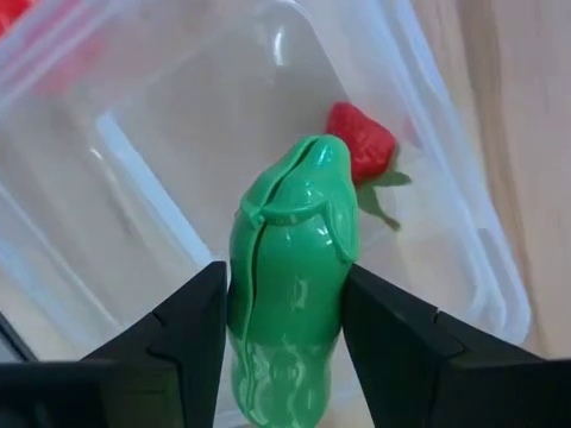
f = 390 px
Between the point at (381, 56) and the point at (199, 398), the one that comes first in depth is the point at (199, 398).
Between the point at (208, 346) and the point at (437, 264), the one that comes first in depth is the point at (208, 346).
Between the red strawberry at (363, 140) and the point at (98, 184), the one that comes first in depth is the red strawberry at (363, 140).
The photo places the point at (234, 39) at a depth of 0.179 metres.
